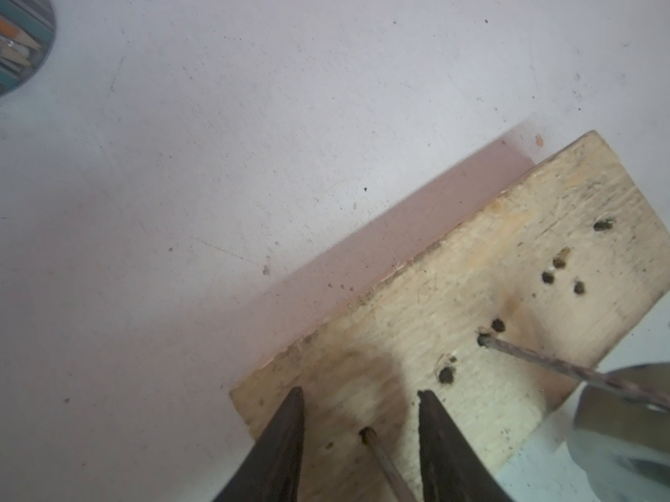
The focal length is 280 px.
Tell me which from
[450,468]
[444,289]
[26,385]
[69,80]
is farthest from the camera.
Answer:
[69,80]

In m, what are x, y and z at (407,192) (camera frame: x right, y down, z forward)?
(0.041, -0.030, 0.153)

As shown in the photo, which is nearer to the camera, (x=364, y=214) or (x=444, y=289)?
(x=444, y=289)

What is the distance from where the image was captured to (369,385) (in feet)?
0.329

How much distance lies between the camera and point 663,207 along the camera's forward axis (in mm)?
165

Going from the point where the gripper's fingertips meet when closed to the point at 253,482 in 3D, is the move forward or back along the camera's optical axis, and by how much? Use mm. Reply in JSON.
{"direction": "back", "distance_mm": 34}

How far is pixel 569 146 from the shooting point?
0.405 ft

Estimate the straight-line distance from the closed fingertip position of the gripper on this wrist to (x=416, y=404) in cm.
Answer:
2.2

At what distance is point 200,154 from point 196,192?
0.062ft

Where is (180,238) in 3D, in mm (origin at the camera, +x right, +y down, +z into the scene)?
(-74, -6, 143)

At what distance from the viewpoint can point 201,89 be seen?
156 mm

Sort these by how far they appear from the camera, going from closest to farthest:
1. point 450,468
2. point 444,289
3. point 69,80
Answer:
point 450,468
point 444,289
point 69,80

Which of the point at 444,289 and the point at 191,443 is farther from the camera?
the point at 191,443

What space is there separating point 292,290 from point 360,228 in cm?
4.6

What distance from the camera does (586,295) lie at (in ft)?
0.369

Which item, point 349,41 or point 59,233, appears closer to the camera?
point 59,233

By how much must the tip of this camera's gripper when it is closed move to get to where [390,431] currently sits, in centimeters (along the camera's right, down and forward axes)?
(1.1, 1.0, 0.3)

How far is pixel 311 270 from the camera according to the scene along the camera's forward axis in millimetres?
143

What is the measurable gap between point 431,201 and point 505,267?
0.055 m

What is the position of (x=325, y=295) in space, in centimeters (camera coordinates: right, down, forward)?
(-0.4, 2.1, 14.2)

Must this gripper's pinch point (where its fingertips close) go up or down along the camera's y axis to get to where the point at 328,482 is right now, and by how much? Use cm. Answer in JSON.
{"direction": "down", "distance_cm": 2.4}

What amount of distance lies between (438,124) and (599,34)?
15.2cm

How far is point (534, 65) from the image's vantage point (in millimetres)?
174

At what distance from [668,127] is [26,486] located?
1.305 feet

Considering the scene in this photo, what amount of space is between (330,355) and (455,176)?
0.117 meters

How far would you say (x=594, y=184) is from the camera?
4.75 inches

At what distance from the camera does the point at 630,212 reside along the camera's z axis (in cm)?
12.0
